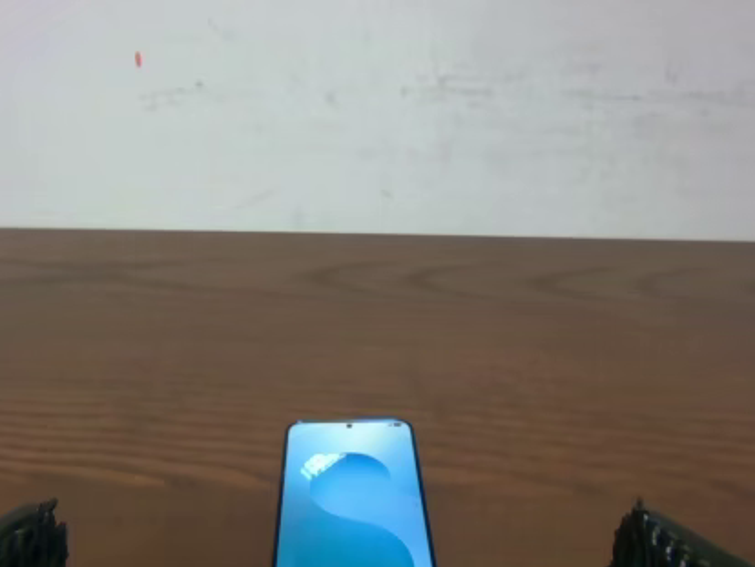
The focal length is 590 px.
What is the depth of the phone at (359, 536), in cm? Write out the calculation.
Physical size ≈ 7.3 cm
Endpoints: (276, 536), (429, 536)
Apparent size = 429 - 276 = 153 px
Depth = focal length × physical size / apparent size = 590 × 7.3 / 153 = 28.2 cm
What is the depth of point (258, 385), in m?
0.395
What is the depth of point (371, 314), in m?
0.472
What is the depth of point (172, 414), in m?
0.370
